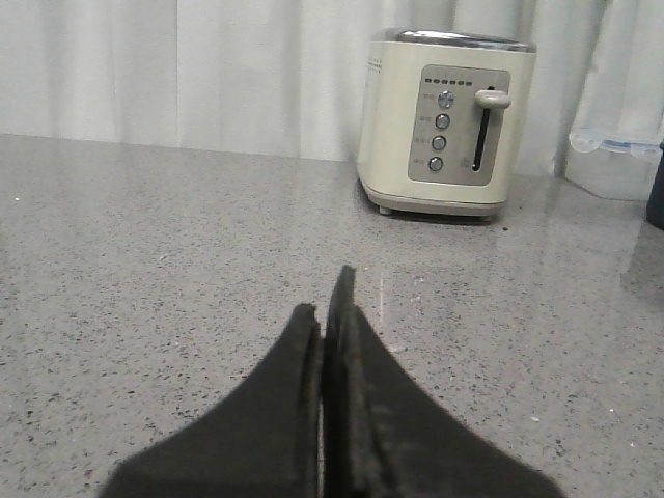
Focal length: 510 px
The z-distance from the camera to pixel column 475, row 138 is 49.2 cm.
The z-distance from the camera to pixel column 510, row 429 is 24.7 cm.
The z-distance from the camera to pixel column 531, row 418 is 25.5 cm.
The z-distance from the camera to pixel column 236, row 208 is 52.9 cm.
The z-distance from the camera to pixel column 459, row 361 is 29.6 cm.
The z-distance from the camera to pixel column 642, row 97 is 71.0 cm.
